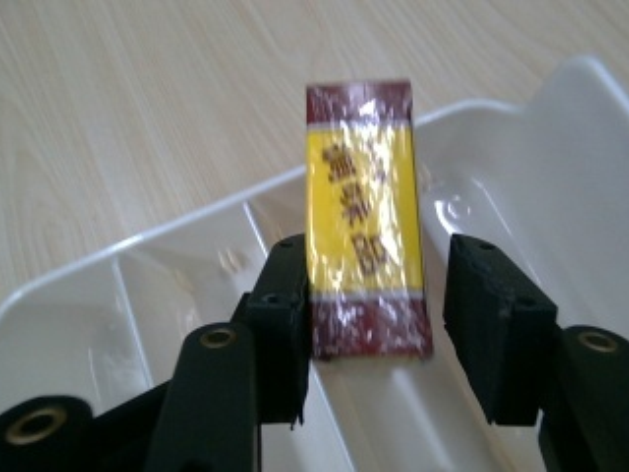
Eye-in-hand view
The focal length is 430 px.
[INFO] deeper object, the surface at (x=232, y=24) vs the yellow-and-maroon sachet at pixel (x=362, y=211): The surface at (x=232, y=24).
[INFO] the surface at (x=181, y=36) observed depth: 26.7 cm.
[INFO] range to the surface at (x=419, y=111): 23.0 cm.
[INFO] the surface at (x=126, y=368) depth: 20.5 cm.
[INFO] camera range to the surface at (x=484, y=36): 24.0 cm.
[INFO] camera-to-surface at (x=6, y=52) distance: 27.9 cm.
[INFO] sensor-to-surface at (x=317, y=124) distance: 11.2 cm.
